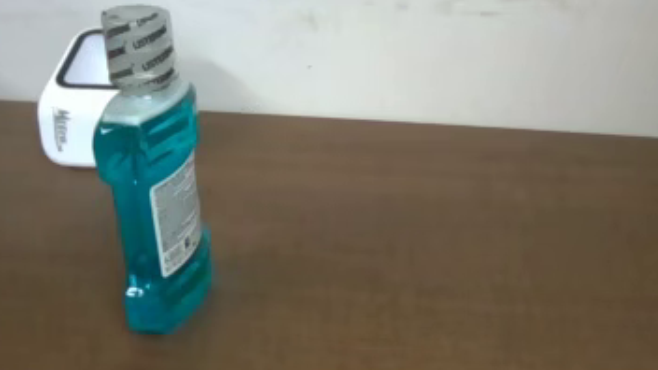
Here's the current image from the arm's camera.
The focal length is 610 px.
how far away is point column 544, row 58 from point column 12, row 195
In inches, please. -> 19.2 inches
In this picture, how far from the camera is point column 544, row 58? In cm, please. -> 58.2 centimeters
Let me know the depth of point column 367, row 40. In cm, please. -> 59.3 centimeters
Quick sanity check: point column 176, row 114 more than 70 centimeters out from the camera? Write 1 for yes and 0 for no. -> 0
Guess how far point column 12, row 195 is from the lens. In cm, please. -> 49.1 centimeters
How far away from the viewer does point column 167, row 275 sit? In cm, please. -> 33.4 centimeters
